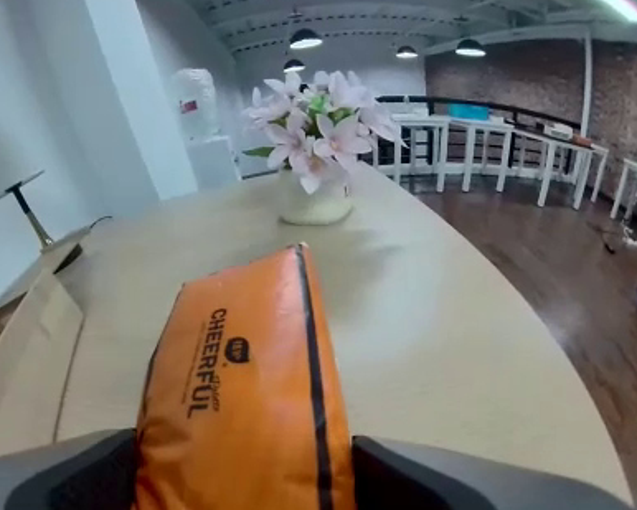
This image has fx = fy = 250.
The orange tissue pack at (240, 391) lies at a distance from the point at (380, 321) of about 14.2 centimetres.
The range from the camera to the point at (380, 321) is 19.8 centimetres.
The straight-line distance between the point at (330, 411) and the point at (134, 103) is 126.3 centimetres.
The orange tissue pack at (240, 391) sits 7.9 centimetres from the camera.
Seen from the camera, the point at (230, 160) lies at a depth of 152.2 centimetres.
